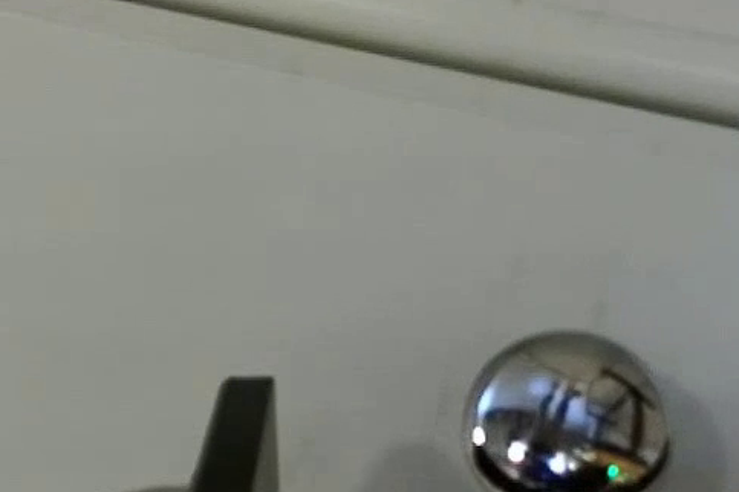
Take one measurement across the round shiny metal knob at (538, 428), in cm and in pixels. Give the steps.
Real span ≈ 3.0 cm
Edges: (465, 428), (667, 428)
Span in pixels = 667 − 465 = 202 px
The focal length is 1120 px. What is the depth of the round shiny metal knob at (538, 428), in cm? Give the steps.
Depth = focal length × real span ÷ span in pixels = 1120 × 3.0 ÷ 202 = 16.6 cm
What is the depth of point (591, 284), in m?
0.195
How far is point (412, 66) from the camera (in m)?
0.218
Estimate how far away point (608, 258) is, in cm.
19.6
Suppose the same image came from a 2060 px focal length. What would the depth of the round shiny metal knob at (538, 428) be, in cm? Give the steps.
Depth = focal length × real span ÷ span in pixels = 2060 × 3.0 ÷ 202 = 30.6 cm
